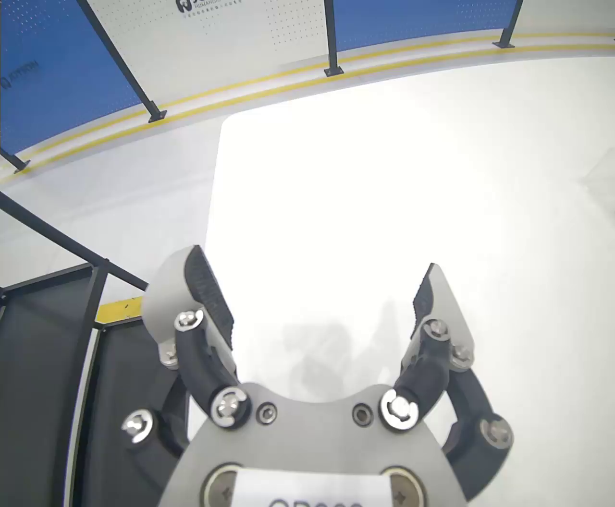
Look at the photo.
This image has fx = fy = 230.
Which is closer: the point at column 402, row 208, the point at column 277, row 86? the point at column 402, row 208
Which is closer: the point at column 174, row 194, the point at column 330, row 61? the point at column 174, row 194
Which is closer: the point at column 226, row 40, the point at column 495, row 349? the point at column 495, row 349
